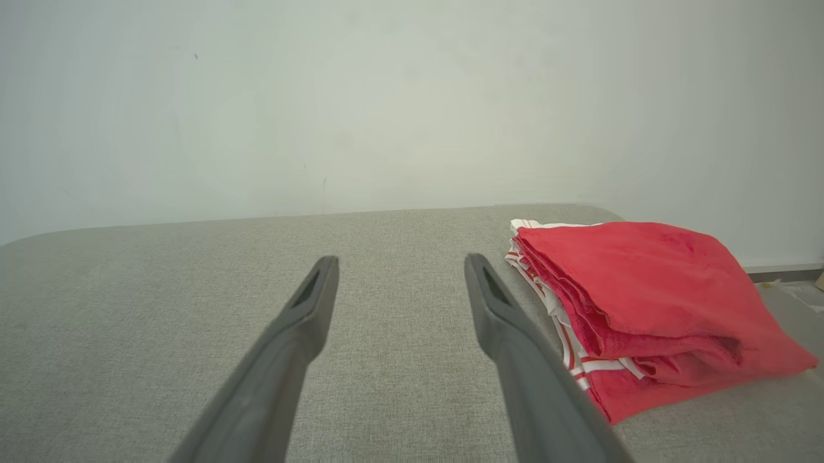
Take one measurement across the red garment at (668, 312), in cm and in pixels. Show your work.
Actual size ≈ 15.3 cm
Edge pixels: (644, 223), (692, 397)
Size in the image = √((692 − 644)² + (397 − 223)²) = 180 px
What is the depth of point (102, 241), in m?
0.435
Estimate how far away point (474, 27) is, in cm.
52.5
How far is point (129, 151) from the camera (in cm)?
60.9
